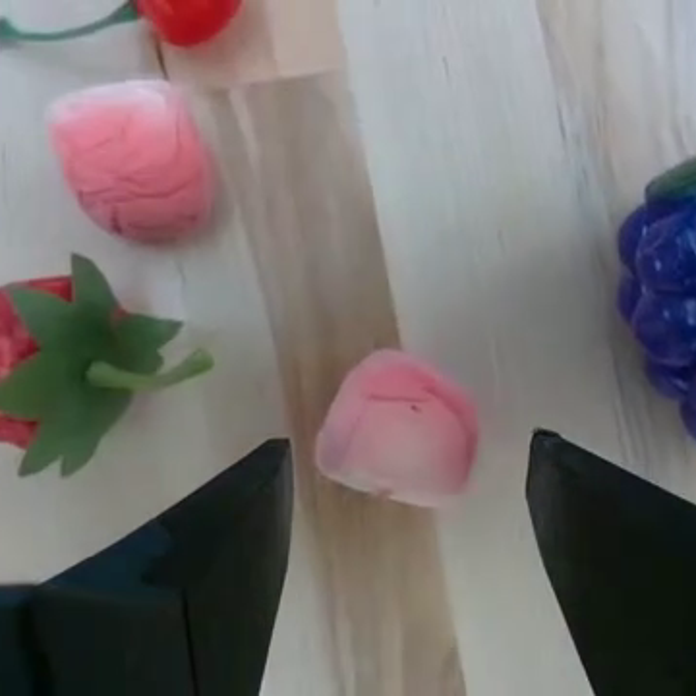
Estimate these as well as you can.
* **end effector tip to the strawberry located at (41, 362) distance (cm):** 6.3
